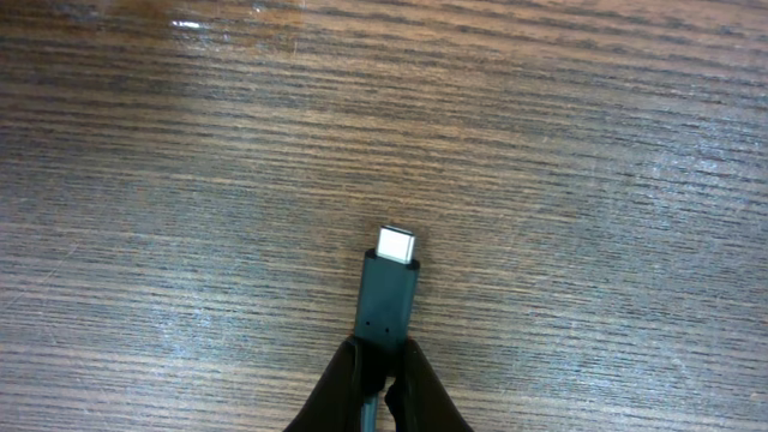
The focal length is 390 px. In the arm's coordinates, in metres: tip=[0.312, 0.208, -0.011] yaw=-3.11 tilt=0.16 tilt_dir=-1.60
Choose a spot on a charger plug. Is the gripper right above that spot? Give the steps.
Charger plug: pixel (390, 294)
Where the gripper would land: (379, 357)
Gap right in the picture ≈ 0.003 m
Gap up in the picture ≈ 0.019 m
Picture right, in the arm's axes = (cos(yaw), sin(yaw)) = (cos(-3.11), sin(-3.11)) = (-1.000, -0.032)
Picture up, in the arm's axes = (-sin(yaw), cos(yaw)) = (0.032, -1.000)
Move = gap right × picture right + gap up × picture up = 0.003 × (-1.000, -0.032) + 0.019 × (0.032, -1.000) = (-0.002, -0.019) m
Goal = tip + move = (0.312, 0.208) + (-0.002, -0.019) = (0.310, 0.189) m
Length of the move = √((-0.002)² + (-0.019)²) = 0.019 m
Lined up (within 0.02 m)? 0.019 < 0.02, so yes
